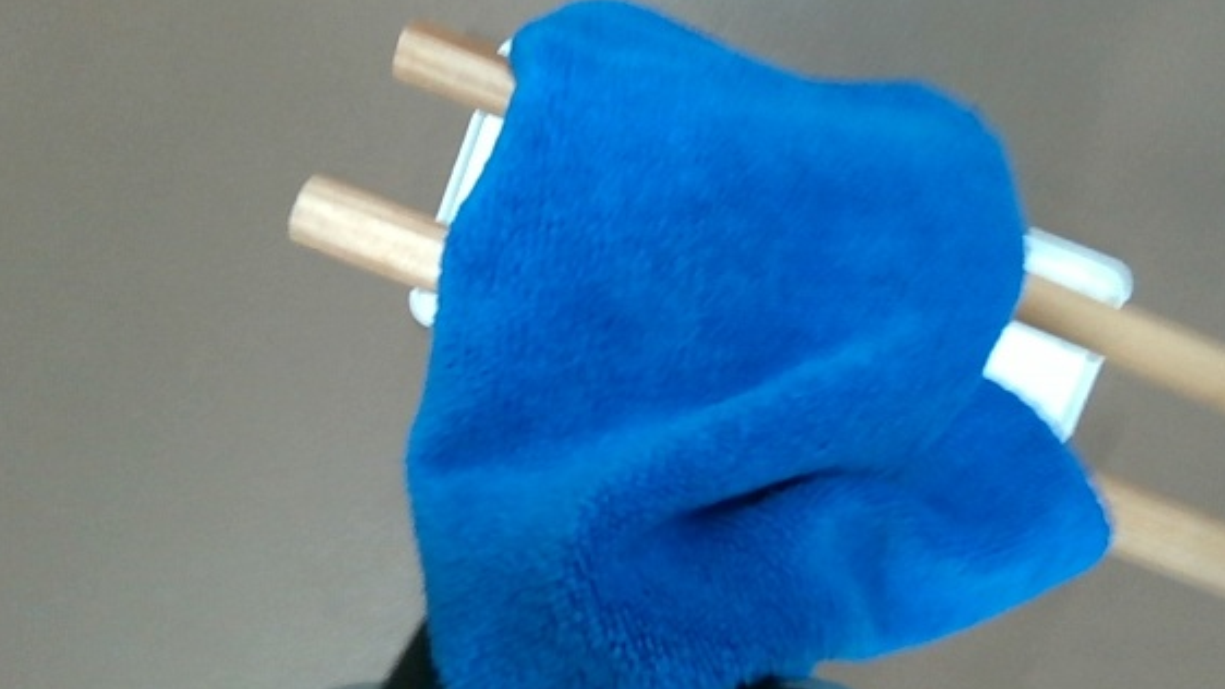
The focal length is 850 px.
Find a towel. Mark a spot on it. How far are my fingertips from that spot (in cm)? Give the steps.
Where the fingertips would meet: pixel (596, 638), depth ≈ 16.4 cm
Towel: pixel (707, 419), depth ≈ 13.3 cm
Forward = object depth − fingertip depth = 13.3 − 16.4 = -3.1 cm
Right of the fingertips ≈ 1.9 cm
Down from the fingertips ≈ -4.6 cm
Total distance = √(forward² + right² + down²) = √((-3.1)² + 1.9² + (-4.6)²) = 5.9 cm
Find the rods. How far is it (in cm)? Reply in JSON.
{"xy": [362, 230], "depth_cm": 16.0}
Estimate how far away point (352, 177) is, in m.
0.297
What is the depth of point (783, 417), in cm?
13.3
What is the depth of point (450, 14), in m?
0.294
